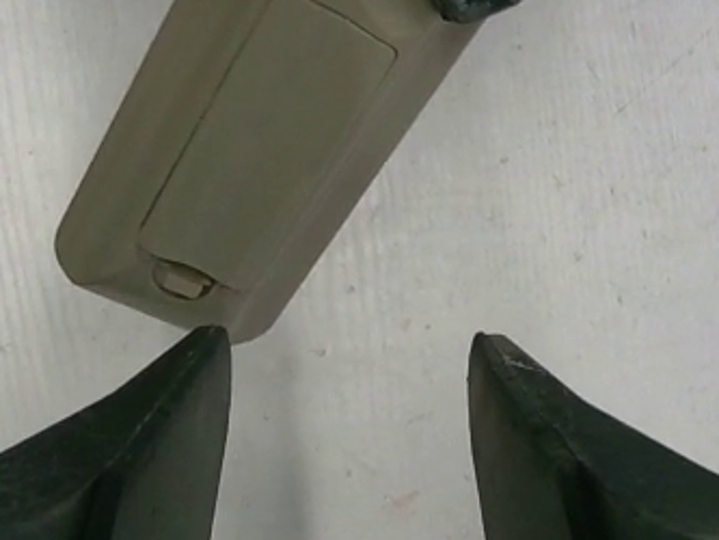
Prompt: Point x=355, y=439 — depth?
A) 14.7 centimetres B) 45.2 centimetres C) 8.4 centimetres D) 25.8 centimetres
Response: D

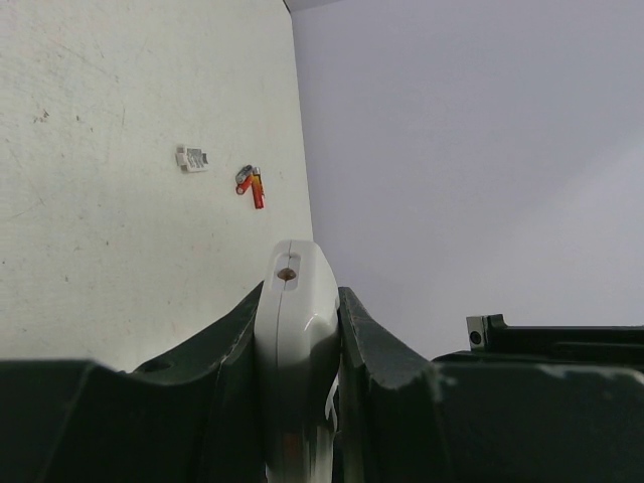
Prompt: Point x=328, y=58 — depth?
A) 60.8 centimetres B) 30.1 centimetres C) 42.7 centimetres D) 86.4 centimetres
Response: D

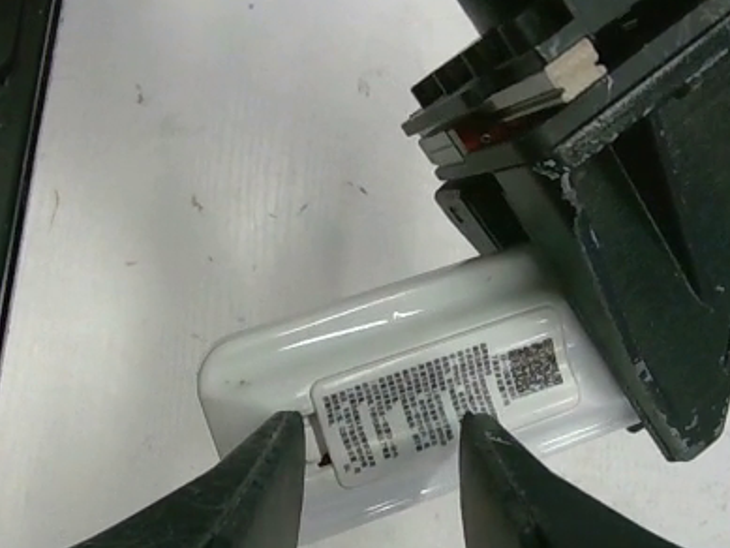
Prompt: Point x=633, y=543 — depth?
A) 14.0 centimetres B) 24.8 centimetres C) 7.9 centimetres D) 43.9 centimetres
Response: C

